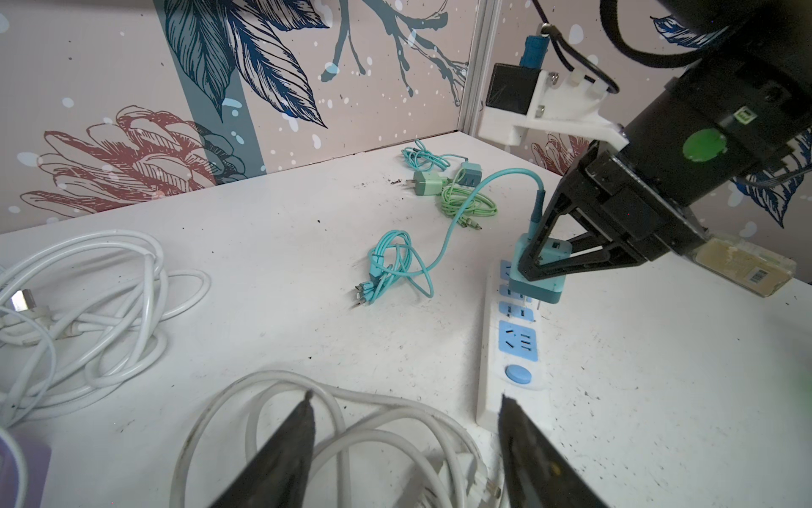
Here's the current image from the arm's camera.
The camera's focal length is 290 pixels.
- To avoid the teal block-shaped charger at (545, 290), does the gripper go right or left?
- Left
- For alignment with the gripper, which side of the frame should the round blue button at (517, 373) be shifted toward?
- Left
